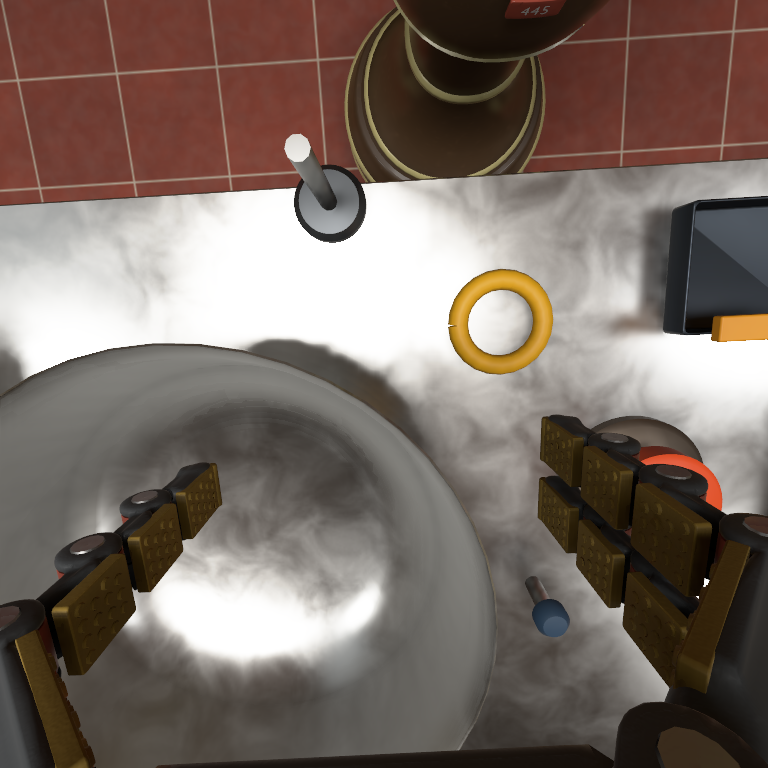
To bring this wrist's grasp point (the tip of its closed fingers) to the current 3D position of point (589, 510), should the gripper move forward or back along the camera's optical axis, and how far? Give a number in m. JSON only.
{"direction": "back", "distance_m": 0.026}

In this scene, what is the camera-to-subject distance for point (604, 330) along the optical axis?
410mm

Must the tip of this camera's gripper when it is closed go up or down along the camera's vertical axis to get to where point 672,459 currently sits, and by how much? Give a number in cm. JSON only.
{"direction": "down", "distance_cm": 3.2}

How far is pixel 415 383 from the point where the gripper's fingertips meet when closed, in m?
0.263

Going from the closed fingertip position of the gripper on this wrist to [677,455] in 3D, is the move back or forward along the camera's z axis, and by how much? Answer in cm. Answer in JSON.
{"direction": "forward", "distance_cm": 20.7}

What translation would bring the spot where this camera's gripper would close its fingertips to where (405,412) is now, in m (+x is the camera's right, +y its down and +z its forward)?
(0.025, -0.007, 0.265)

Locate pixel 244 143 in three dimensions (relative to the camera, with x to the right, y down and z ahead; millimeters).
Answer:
(-425, -733, 1232)

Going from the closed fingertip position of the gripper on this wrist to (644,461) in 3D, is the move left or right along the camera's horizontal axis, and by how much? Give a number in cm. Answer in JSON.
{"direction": "right", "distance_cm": 24.2}

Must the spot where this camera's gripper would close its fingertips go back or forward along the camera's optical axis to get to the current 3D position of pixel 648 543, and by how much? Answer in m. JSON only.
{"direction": "back", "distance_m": 0.064}

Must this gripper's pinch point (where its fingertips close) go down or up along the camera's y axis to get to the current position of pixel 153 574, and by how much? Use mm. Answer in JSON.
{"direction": "down", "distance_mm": 18}

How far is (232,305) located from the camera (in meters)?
0.410

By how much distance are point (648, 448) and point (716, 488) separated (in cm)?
6.5

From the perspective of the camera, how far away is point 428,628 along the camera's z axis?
15.68 inches

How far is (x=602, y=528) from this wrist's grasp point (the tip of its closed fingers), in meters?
0.080

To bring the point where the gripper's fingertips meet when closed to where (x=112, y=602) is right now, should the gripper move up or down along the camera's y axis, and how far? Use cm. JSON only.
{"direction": "down", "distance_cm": 1.7}

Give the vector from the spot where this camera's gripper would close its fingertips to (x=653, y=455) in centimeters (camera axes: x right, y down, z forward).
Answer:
(25.1, 2.9, 21.0)

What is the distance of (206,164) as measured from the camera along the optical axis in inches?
49.00

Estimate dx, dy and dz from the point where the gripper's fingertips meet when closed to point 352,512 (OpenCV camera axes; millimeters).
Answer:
(-33, 105, 284)
